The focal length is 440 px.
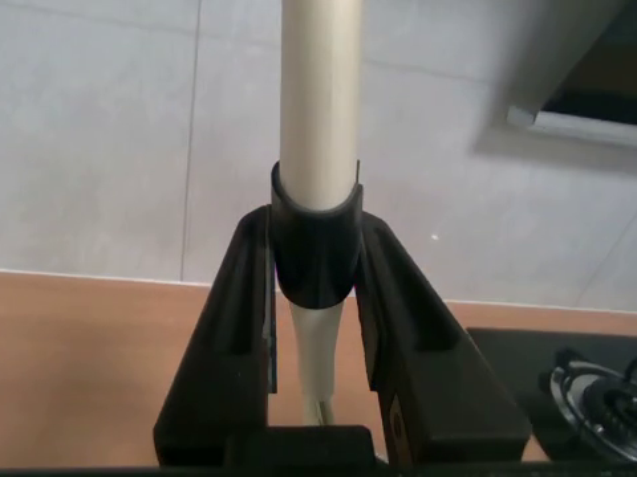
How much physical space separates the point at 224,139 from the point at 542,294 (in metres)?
0.74

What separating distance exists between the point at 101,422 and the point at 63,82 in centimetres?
41.7

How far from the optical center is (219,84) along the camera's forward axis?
55.6 cm

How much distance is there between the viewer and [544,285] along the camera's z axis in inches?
36.57

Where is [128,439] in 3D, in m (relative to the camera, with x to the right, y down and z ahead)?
(-0.210, 0.221, 0.448)

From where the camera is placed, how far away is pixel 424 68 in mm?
598

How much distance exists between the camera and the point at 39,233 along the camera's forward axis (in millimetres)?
628

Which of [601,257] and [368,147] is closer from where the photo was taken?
[368,147]

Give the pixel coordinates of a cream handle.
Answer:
(320, 92)

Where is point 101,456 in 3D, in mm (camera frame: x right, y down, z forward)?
(-228, 230, 424)

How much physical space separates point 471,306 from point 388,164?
1.242 feet

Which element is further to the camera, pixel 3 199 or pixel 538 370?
pixel 538 370

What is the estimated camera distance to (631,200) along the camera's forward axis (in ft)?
2.73

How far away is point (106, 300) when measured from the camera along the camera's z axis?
60.8 centimetres

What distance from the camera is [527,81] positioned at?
2.093ft

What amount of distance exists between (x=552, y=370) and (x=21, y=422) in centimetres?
78.8

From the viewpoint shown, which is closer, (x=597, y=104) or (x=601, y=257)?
(x=597, y=104)

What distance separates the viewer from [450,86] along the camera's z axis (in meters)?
0.62
